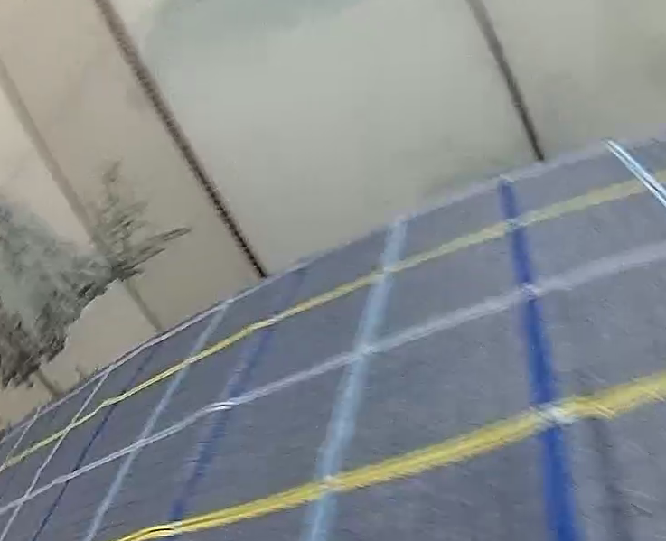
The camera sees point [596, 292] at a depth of 10.3 in.
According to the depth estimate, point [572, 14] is 26.3 in from the camera.
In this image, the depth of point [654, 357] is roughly 7.8 in.
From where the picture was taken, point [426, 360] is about 11.3 in away.
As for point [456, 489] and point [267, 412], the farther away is point [267, 412].
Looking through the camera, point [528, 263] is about 12.9 in away.
